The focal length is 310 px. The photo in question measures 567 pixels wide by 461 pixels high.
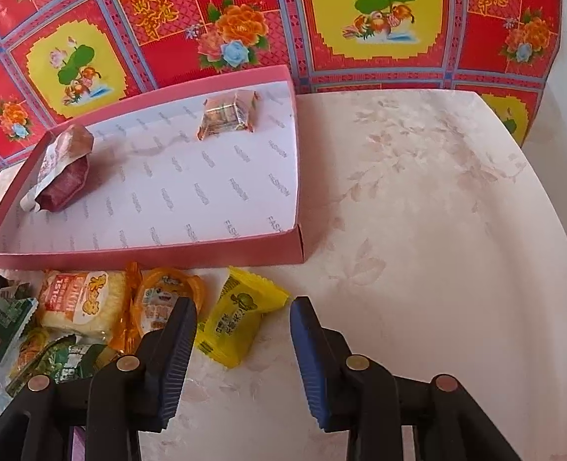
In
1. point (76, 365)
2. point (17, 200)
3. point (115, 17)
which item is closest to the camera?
point (76, 365)

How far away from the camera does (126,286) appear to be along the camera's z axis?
14.6 cm

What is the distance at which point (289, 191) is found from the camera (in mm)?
191

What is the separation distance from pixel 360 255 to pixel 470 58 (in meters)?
0.236

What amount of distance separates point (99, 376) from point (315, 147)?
193 mm

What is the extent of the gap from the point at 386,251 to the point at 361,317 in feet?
0.129

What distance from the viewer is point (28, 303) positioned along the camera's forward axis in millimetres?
138

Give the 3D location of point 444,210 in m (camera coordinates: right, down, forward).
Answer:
(0.097, -0.012, 0.165)

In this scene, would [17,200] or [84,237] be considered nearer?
[84,237]

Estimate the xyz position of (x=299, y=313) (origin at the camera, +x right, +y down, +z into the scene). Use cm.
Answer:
(0.6, 2.9, 10.4)

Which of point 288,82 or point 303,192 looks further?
point 288,82

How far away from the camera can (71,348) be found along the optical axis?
122 mm

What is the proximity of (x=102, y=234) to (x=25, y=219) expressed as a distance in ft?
0.411

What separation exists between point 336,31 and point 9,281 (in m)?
0.359

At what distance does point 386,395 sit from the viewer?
0.065m

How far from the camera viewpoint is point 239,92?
0.235 m

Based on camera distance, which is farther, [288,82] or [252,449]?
[288,82]

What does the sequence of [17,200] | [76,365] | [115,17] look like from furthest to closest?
[17,200], [115,17], [76,365]

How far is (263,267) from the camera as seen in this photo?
16.5cm

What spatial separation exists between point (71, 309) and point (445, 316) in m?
0.200

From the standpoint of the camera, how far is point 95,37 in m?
0.198

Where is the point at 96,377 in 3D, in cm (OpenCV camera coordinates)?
(-4.8, 3.9, 6.2)

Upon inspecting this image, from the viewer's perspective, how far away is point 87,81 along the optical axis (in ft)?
0.770
